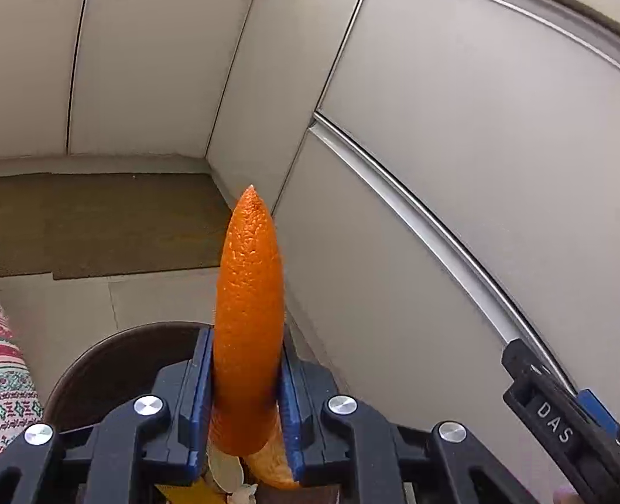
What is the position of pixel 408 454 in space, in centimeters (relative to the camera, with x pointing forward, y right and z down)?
(7.0, 2.4, 4.5)

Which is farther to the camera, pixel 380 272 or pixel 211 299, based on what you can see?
pixel 211 299

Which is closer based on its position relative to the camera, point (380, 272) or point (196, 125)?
point (380, 272)

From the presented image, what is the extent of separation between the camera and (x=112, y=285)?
66.1 centimetres

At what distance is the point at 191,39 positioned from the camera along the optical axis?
0.749 meters

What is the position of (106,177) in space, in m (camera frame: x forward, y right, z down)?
(0.899, -0.573, -0.216)

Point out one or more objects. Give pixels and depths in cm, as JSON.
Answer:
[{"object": "upright orange peel", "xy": [249, 319], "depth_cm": 9.4}]

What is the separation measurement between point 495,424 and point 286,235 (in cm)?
51.8

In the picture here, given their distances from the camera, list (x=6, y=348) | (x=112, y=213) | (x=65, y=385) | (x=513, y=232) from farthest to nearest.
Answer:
(x=112, y=213) → (x=513, y=232) → (x=6, y=348) → (x=65, y=385)

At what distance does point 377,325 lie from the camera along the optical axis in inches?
21.70

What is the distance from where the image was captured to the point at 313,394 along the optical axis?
87 mm

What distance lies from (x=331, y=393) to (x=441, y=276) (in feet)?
1.336

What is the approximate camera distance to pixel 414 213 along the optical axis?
1.608 ft

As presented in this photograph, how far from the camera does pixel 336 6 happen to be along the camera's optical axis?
54.4 cm

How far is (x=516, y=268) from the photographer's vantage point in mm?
375

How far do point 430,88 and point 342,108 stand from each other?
0.585 feet

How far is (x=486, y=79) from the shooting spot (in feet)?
1.226

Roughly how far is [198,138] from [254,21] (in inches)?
14.84
